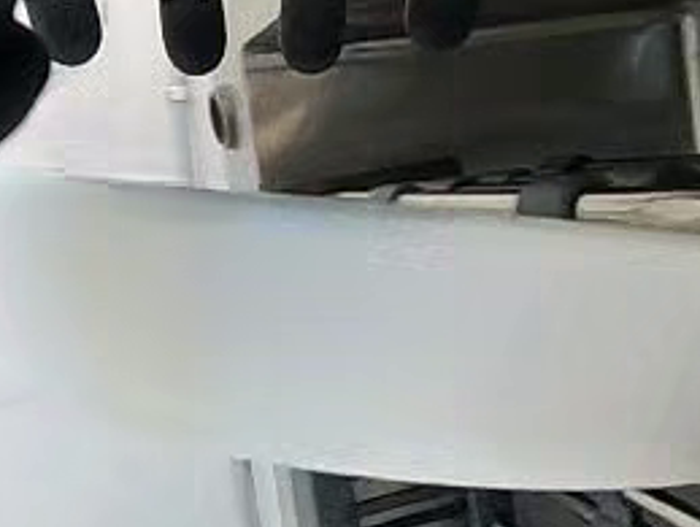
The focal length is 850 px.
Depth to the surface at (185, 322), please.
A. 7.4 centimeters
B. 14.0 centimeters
B. 14.0 centimeters

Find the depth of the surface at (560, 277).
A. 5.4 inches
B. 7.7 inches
A. 5.4 inches

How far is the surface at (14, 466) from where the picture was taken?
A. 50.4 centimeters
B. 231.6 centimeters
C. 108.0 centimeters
A. 50.4 centimeters

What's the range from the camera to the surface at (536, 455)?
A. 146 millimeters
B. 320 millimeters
A. 146 millimeters

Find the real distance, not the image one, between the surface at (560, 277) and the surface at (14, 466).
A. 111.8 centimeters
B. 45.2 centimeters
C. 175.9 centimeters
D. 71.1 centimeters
B. 45.2 centimeters

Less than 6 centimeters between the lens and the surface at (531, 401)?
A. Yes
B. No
B. No

